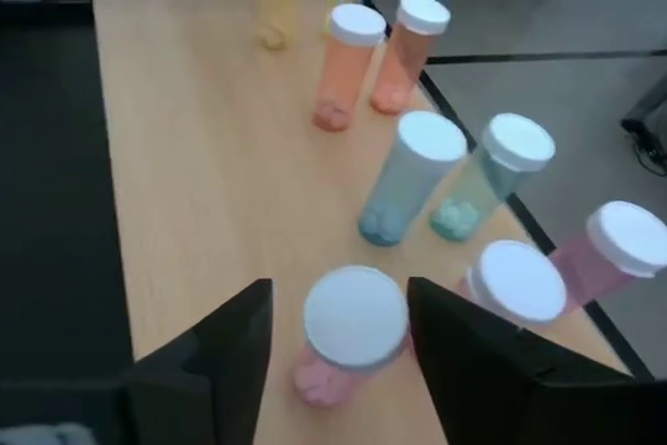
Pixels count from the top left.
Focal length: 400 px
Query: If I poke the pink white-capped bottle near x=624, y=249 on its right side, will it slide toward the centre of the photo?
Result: yes
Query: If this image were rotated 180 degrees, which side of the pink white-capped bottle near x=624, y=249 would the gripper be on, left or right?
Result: right
